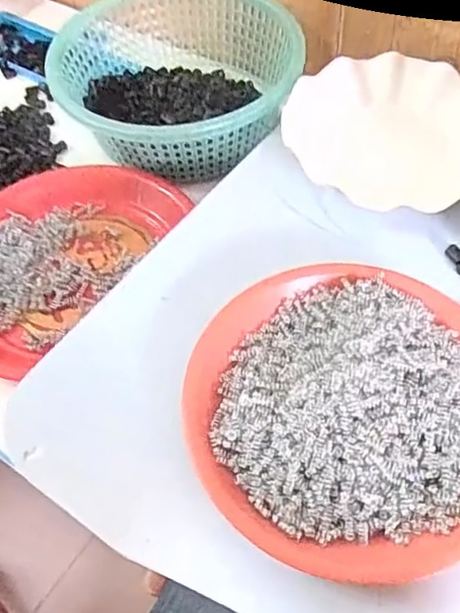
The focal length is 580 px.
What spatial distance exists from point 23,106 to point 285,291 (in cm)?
42.0

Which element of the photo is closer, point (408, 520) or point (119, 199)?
point (408, 520)

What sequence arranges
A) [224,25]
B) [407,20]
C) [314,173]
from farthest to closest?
[224,25], [407,20], [314,173]

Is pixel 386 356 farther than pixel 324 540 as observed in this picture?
Yes

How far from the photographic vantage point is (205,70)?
654 millimetres

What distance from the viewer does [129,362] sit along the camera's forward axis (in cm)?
38.9

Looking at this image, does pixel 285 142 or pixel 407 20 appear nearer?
pixel 285 142

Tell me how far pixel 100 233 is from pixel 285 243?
0.19 metres

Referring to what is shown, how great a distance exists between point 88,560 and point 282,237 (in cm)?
75.4

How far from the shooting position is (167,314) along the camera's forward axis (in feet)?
1.33

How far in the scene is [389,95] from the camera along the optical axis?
51.2 centimetres

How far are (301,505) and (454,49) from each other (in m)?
0.42

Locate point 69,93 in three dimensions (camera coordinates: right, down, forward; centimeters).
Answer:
(-14.9, -19.8, 54.6)

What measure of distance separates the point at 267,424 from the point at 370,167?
237 mm

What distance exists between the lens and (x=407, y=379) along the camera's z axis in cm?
34.0

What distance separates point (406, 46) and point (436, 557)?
446mm

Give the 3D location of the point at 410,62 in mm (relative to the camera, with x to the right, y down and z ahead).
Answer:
(164, -221, 525)

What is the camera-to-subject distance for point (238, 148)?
1.757 feet

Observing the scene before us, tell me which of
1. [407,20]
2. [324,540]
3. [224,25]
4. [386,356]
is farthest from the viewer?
[224,25]

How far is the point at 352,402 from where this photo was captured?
1.089 feet

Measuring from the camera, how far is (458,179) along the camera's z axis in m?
0.44

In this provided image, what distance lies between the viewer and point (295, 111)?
48.7 cm

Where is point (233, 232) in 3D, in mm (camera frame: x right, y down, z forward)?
(3, -56, 438)
